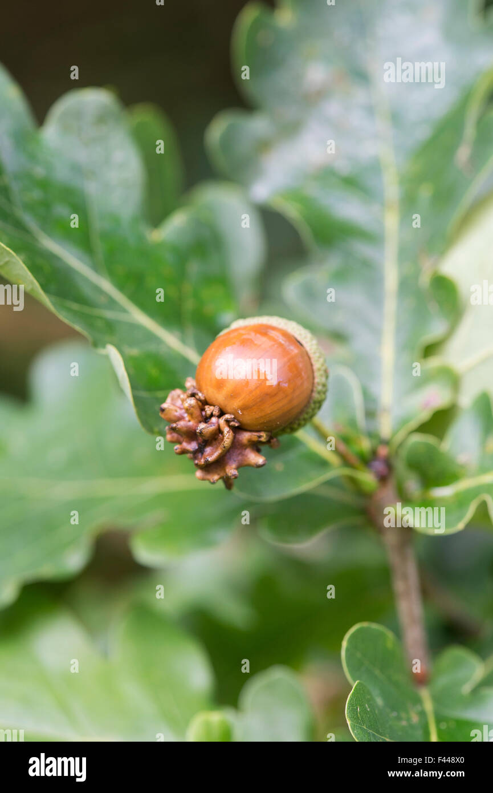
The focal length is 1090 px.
Roughly how long would you say the acorn at [245, 396] is? Give it in centimetres.
about 2.4 cm
How wide is the oak twig at [403, 579] where the fingers would close on it? Give it in centimetres.
about 0.5 cm
Check whether the width of the acorn at [245, 396] is under 3 cm.
yes
Straight-line distance, the oak twig at [403, 579] to the acorn at [245, 396]? Give it in centimetres.
about 6.1 cm
Please identify which of the oak twig at [403, 579] and the acorn at [245, 396] is nearest the camera.
the acorn
